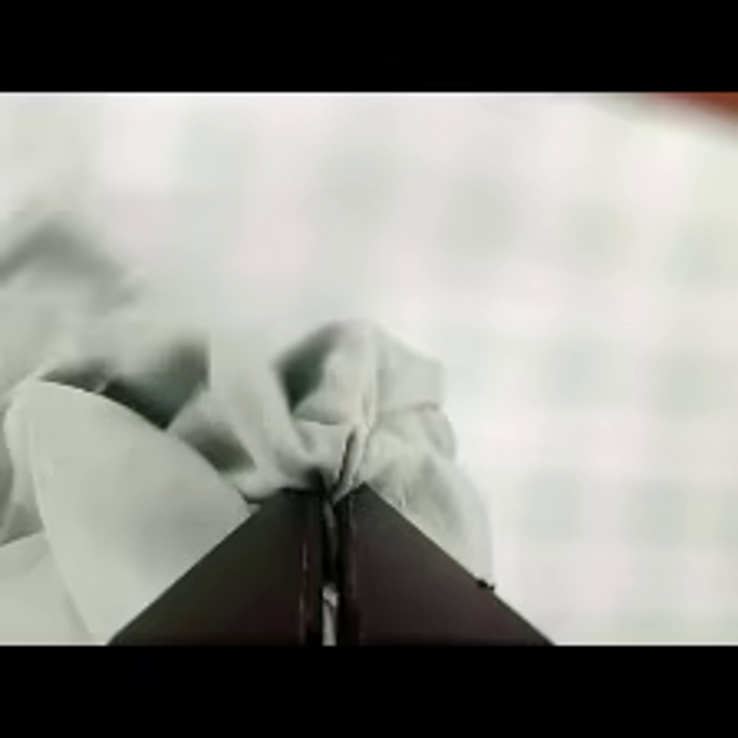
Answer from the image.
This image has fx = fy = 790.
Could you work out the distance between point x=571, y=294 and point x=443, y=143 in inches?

Approx. 4.6in

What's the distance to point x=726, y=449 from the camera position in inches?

Approx. 20.1in

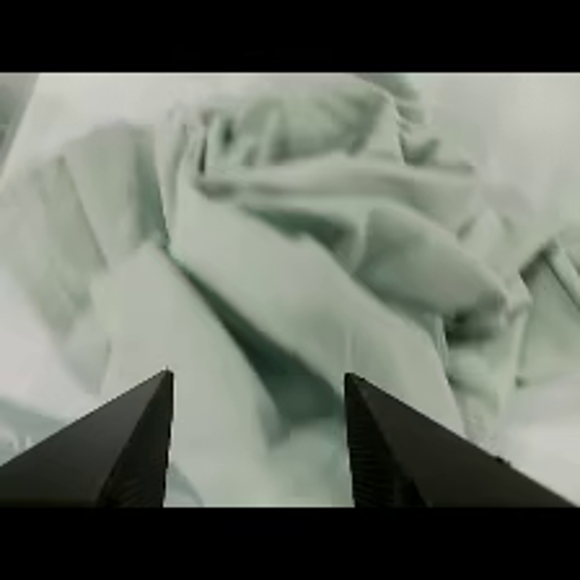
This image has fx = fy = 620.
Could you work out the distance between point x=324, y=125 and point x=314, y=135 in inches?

Approx. 0.3in

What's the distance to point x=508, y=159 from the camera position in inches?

Approx. 14.3in

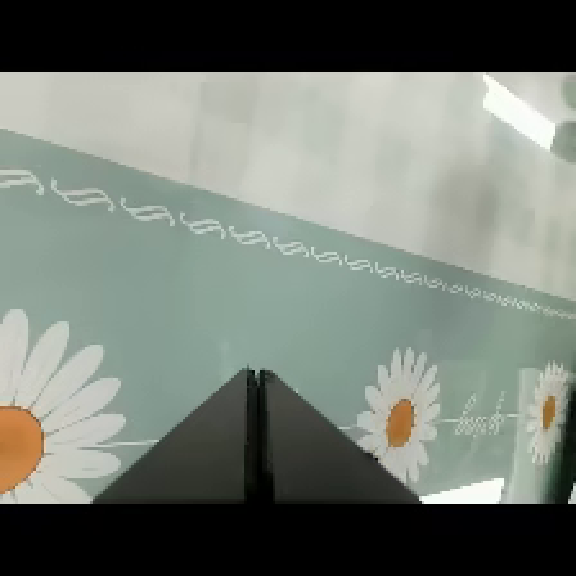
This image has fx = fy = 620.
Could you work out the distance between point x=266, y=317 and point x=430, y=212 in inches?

Approx. 7.4in

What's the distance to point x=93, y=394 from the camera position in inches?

Approx. 11.2in

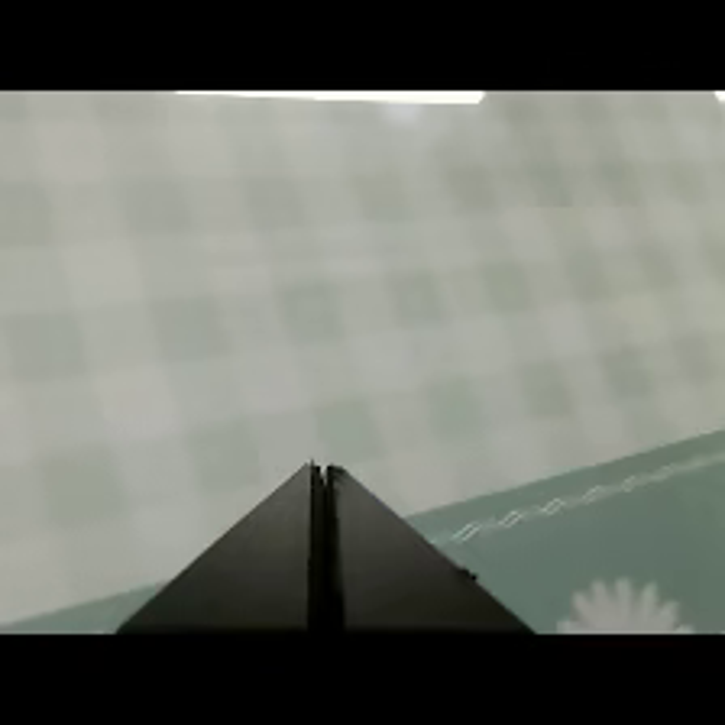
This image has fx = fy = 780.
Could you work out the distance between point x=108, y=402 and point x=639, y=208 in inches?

Approx. 17.8in

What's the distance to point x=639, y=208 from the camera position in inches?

Approx. 24.8in

